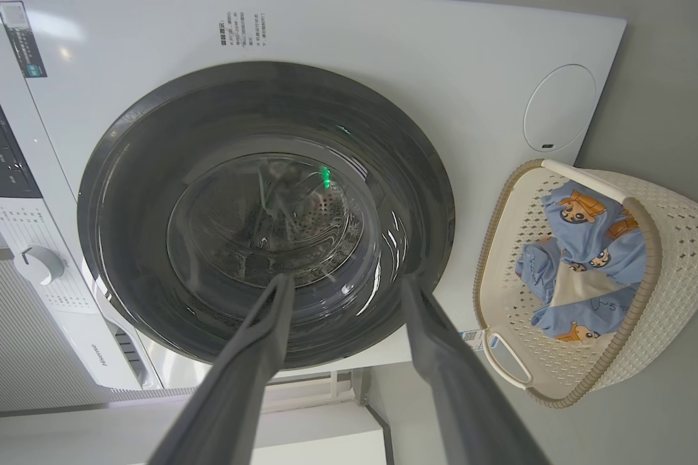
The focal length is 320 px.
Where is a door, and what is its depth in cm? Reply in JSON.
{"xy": [119, 213], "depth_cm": 36.2}
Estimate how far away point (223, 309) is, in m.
0.501
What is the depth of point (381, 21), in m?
0.328
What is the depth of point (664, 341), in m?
0.330
